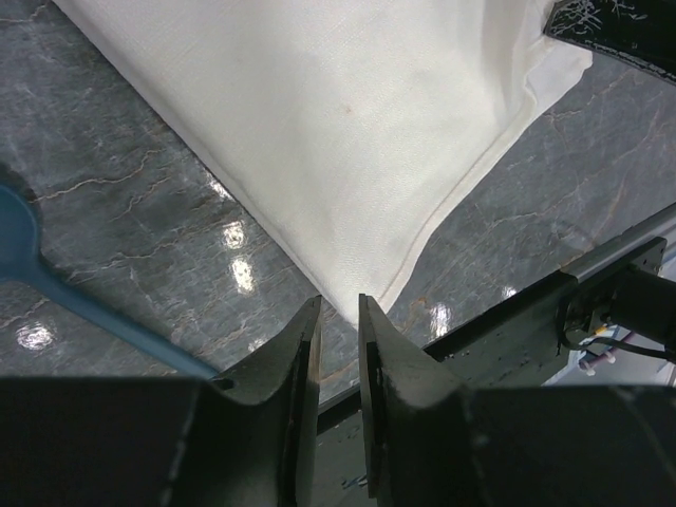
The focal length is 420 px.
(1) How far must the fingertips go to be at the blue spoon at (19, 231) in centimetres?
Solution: About 10.9 centimetres
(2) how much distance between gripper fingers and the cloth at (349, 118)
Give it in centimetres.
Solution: About 9.5 centimetres
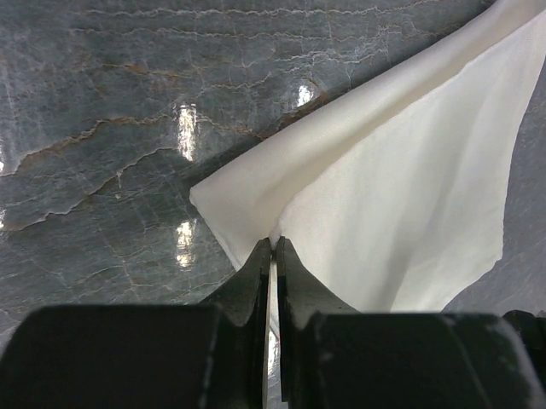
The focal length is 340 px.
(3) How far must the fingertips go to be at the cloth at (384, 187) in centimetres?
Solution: About 9.7 centimetres
